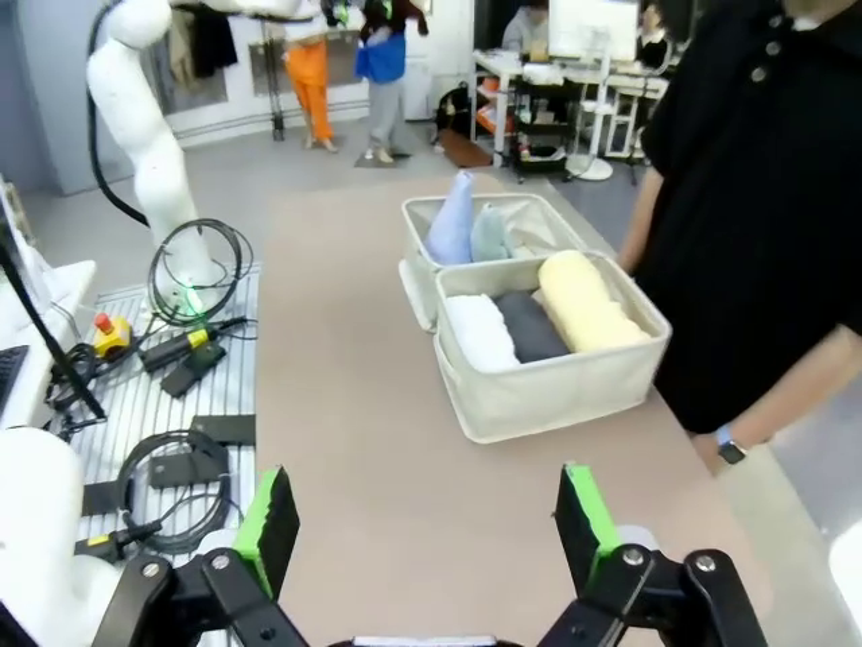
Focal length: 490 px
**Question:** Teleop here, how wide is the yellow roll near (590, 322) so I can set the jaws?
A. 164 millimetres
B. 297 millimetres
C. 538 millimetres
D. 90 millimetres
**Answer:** D. 90 millimetres

